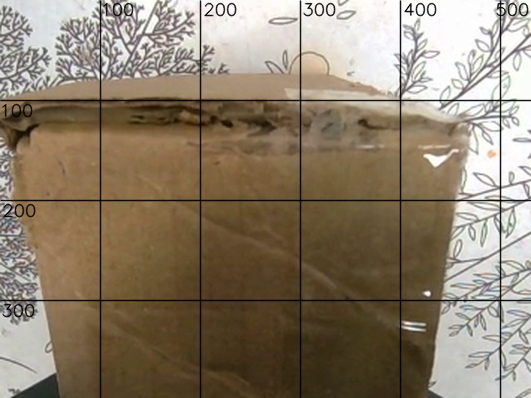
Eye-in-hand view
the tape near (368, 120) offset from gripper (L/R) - Right by 1.6 centimetres
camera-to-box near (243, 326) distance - 7.4 centimetres
